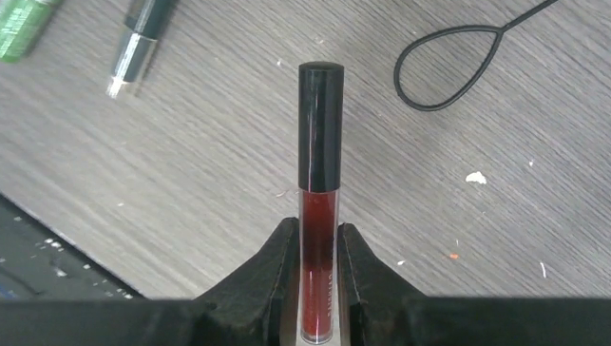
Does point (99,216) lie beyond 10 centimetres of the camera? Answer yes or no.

yes

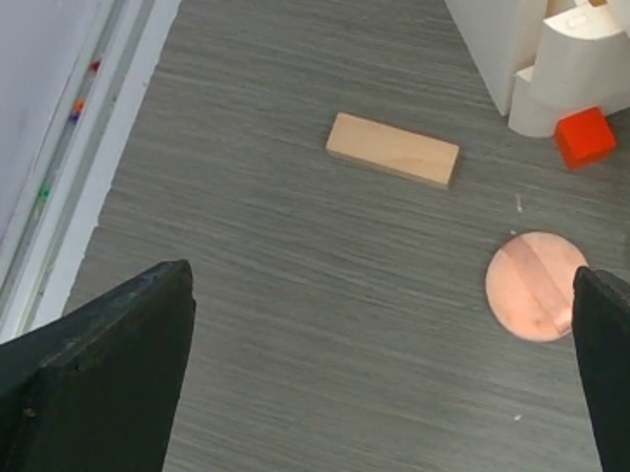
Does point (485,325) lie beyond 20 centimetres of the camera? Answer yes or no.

yes

